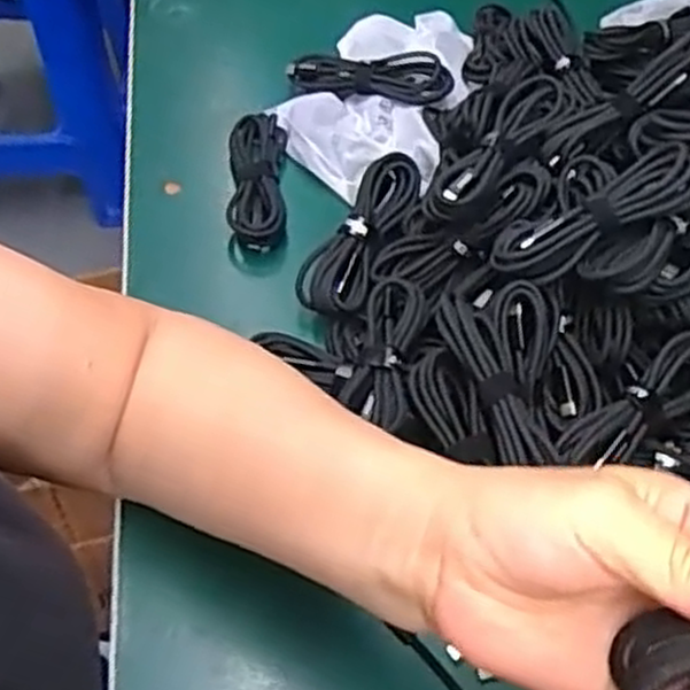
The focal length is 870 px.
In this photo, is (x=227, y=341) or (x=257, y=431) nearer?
(x=257, y=431)

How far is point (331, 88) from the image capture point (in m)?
0.60

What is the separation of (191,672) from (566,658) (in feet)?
0.67

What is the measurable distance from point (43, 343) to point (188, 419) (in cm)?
6.9

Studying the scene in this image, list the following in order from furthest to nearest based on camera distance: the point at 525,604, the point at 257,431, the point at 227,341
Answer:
1. the point at 227,341
2. the point at 257,431
3. the point at 525,604

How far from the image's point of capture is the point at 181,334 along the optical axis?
1.327ft

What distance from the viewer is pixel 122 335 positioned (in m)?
0.39

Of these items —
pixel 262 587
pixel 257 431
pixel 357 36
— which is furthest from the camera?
pixel 357 36

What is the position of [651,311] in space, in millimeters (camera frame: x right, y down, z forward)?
(164, -18, 458)

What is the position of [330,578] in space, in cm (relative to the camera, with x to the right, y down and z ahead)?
(-0.5, 8.4, 32.2)

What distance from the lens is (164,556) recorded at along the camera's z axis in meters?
0.44

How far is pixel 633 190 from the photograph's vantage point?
43.7cm

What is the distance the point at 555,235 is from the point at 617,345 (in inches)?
2.73

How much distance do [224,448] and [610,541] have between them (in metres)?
0.17

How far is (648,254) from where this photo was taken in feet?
1.40

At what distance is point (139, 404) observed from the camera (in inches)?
15.23

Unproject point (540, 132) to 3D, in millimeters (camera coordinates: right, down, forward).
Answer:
(111, -121, 484)

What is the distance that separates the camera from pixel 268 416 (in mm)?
357

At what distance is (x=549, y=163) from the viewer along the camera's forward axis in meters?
0.48

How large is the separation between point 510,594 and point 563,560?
2.7 centimetres

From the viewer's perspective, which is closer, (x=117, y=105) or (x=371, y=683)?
(x=371, y=683)

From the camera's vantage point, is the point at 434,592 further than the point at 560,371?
No

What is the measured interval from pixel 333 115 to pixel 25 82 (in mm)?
1427
